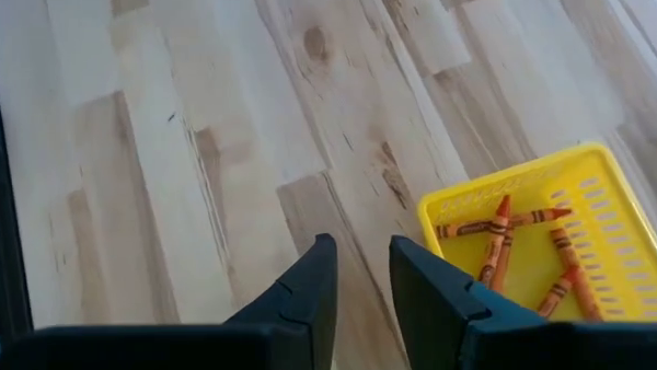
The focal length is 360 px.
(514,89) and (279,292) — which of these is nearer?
(279,292)

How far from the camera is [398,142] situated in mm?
261

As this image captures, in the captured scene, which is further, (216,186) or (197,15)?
(197,15)

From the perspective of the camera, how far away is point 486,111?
0.264 metres

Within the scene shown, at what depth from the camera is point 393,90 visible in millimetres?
271

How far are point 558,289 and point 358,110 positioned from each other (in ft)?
0.593

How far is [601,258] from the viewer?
0.689ft

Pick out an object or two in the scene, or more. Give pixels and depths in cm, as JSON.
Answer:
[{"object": "yellow tray", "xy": [437, 211], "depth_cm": 20.4}]

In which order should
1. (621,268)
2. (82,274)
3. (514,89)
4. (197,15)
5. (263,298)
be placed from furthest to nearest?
(197,15), (514,89), (82,274), (621,268), (263,298)

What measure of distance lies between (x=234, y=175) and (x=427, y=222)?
144 millimetres

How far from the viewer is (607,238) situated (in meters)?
0.203

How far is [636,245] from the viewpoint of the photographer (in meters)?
0.187

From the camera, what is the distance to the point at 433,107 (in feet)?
0.874

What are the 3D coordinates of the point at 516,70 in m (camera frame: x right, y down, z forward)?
(0.145, -0.088, 0.271)

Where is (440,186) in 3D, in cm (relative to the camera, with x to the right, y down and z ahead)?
(8.0, 0.1, 25.1)

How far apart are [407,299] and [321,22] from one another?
10.24 inches

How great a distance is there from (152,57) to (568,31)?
0.333 m

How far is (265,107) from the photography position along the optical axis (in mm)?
272
